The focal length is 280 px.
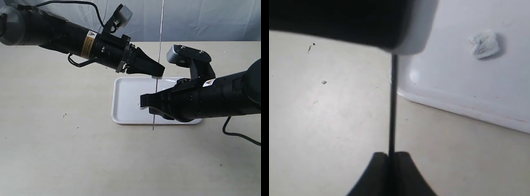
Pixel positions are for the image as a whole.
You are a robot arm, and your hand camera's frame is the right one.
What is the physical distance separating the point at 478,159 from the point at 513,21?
0.132 metres

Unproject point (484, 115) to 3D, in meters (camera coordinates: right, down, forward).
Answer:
(0.074, 0.015, 0.247)

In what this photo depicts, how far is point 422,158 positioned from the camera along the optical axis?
0.265 m

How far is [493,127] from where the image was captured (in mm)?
246

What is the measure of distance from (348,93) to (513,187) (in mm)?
195

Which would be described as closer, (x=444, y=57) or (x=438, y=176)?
(x=438, y=176)

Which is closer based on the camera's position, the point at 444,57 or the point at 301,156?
the point at 444,57

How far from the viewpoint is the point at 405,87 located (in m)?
0.291

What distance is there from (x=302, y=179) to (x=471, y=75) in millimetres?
218

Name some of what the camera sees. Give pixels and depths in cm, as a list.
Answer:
- metal skewer [392,110]: 29.3 cm
- tray [506,8]: 27.2 cm

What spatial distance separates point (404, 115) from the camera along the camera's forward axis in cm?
28.6

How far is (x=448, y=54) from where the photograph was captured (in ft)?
0.930

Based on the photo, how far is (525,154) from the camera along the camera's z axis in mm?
230

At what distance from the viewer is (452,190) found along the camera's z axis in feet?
0.805

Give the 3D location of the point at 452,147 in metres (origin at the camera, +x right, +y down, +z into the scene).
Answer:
(0.048, 0.045, 0.256)

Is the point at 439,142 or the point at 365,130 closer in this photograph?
the point at 439,142

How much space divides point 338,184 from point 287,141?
96 millimetres

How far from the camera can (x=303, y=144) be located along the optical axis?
0.332 m
